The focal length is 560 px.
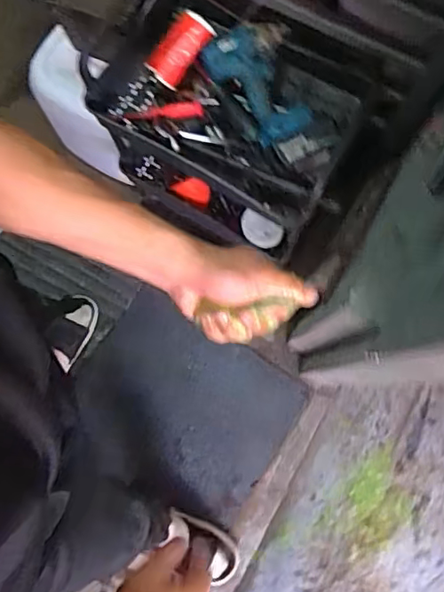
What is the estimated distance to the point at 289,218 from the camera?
84.5 centimetres

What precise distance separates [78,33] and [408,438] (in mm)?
1171

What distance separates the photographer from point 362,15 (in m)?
0.77

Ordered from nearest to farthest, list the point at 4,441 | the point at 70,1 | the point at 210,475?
the point at 4,441, the point at 70,1, the point at 210,475

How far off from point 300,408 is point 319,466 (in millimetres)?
165

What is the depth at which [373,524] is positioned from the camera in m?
1.36

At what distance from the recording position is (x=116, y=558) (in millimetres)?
763

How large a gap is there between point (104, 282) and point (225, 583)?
0.74 metres

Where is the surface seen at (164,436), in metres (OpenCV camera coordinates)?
(-0.134, 0.329, 1.398)

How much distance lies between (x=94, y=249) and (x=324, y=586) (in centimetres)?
115.0

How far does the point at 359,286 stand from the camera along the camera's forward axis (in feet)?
2.84

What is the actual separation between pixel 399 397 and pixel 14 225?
3.755ft

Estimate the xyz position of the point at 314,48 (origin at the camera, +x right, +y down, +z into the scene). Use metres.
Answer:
(0.152, -0.407, 0.862)

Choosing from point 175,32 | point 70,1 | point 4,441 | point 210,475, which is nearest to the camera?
point 4,441

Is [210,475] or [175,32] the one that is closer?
[175,32]

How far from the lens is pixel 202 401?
4.642ft

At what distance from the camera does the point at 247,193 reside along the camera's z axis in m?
0.85

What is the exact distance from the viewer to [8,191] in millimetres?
431

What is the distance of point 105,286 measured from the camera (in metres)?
1.40

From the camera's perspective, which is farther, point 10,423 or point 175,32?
point 175,32

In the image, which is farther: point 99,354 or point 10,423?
point 99,354

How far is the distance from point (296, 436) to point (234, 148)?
735 millimetres

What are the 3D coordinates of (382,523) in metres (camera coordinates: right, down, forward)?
(0.379, 0.522, 1.359)
